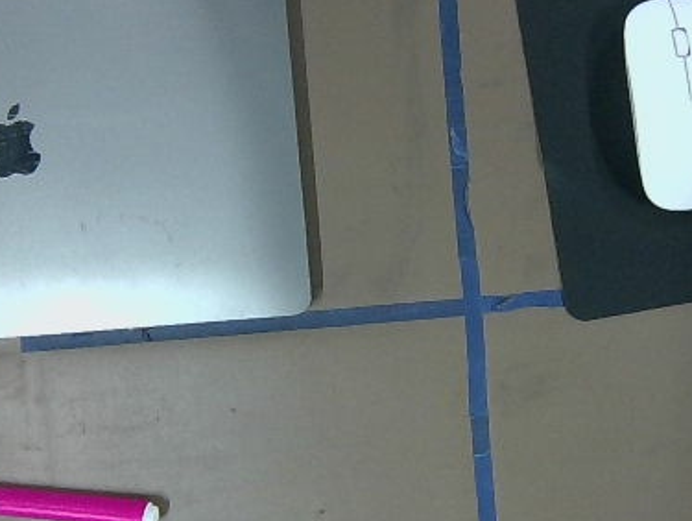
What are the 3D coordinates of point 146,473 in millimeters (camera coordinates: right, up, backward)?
(-112, -120, -491)

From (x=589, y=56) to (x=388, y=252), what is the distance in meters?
0.153

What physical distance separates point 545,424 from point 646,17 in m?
0.226

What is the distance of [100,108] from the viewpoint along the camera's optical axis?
0.476 metres

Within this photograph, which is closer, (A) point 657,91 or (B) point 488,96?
(A) point 657,91

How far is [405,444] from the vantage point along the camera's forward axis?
0.481 meters

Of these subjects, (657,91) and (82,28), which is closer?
(657,91)

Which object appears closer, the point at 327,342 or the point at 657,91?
the point at 657,91

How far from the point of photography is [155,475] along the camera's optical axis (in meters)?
0.491

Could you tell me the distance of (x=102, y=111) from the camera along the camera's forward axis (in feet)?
1.562

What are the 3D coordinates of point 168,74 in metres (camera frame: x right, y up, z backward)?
(-0.094, 0.099, -0.473)

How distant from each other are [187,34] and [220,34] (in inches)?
0.70

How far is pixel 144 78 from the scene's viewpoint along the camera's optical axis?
0.474 metres

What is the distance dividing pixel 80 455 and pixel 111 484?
24 millimetres

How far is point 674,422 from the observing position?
1.542ft

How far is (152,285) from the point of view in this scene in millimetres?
479

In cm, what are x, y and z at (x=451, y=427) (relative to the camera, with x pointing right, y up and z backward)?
(5.9, -9.4, -47.8)

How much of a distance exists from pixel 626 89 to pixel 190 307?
0.873ft

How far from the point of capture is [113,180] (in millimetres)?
478

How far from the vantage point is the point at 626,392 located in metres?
0.471

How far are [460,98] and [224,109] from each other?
128mm
